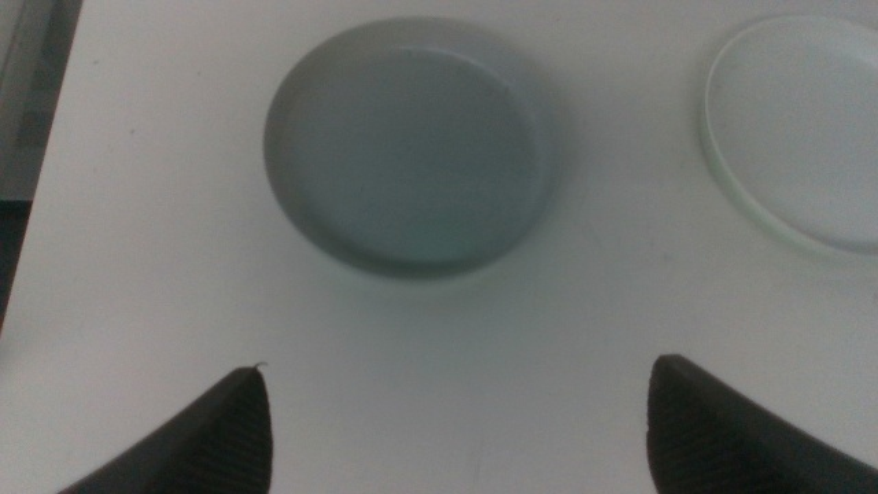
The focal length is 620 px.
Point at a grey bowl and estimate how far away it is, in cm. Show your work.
Pixel: (410, 144)
Edges: (264, 148), (563, 148)
Size in the image = 563 - 264 = 299 px
Real size ≈ 18.8 cm
Distance = focal length · real size / size in the image = 620 · 18.8 / 299 = 39.0 cm
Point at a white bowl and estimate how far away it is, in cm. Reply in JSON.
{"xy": [804, 124], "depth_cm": 42.5}
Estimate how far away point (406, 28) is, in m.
0.41
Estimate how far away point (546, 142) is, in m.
0.41
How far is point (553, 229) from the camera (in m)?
0.38
